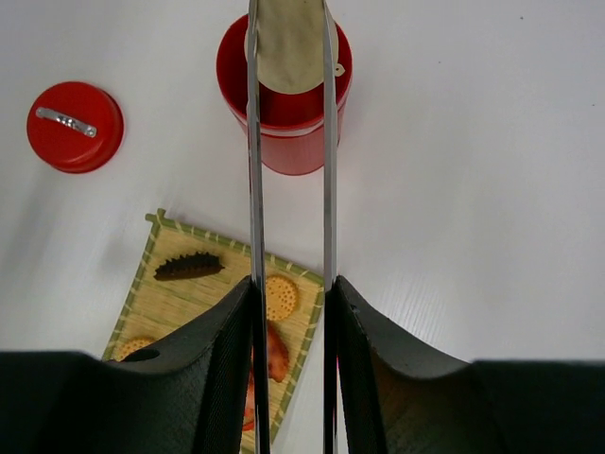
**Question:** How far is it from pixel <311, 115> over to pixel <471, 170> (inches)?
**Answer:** 9.3 in

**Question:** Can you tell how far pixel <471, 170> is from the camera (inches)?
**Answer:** 16.6 in

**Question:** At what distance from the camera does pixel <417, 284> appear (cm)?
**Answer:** 41.3 cm

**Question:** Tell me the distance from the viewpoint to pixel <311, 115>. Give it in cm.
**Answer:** 27.9 cm

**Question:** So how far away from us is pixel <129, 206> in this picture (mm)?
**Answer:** 435 mm

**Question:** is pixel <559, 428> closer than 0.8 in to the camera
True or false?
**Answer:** false

